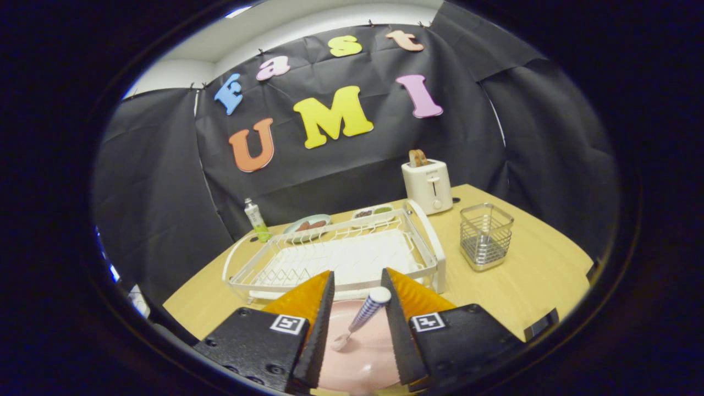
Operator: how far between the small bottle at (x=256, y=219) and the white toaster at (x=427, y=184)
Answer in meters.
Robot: 0.626 meters
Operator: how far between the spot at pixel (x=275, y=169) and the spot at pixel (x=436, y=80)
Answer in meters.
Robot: 0.989 meters
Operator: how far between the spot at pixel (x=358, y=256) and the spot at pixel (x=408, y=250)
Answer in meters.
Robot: 0.117 meters
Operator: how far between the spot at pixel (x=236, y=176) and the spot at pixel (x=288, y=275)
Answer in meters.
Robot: 0.796 meters
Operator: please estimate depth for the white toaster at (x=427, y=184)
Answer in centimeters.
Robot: 47.0 centimeters
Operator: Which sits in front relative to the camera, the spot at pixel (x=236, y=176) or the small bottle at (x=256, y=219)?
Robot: The small bottle at (x=256, y=219)
